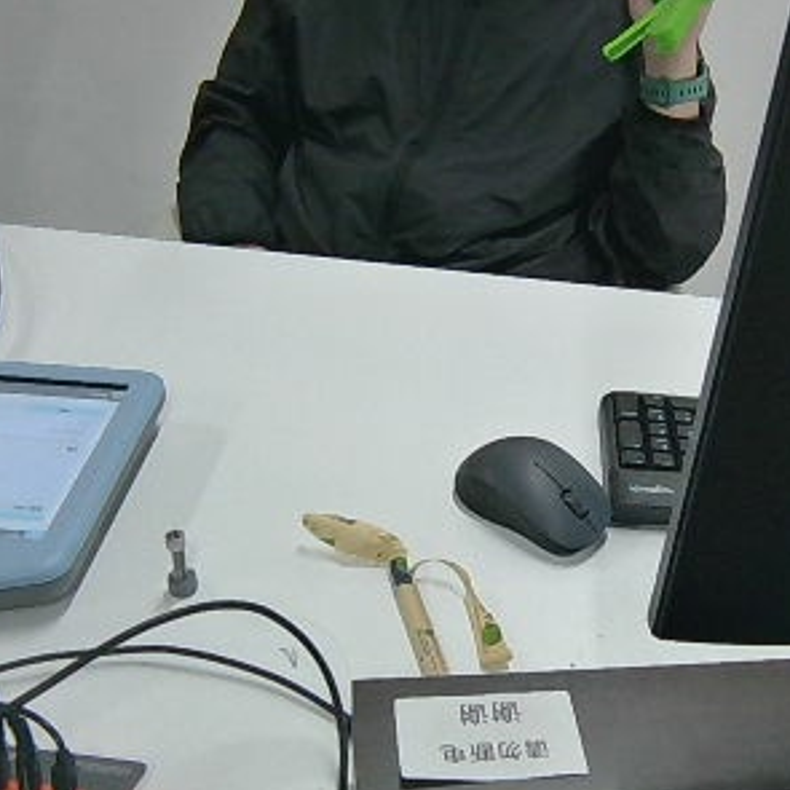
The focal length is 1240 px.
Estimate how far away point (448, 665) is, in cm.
66.7
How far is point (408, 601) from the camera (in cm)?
70.2
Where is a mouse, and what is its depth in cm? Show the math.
Position in the image: (518, 480)
Edges: (470, 456), (606, 527)
Apparent size = sqrt((606 - 470)^2 + (527 - 456)^2) = 153 px
Physical size ≈ 9.7 cm
Depth = focal length * physical size / apparent size = 1240 * 9.7 / 153 = 78.6 cm
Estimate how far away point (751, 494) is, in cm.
45.1
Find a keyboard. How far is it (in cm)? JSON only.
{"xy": [644, 427], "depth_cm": 84.4}
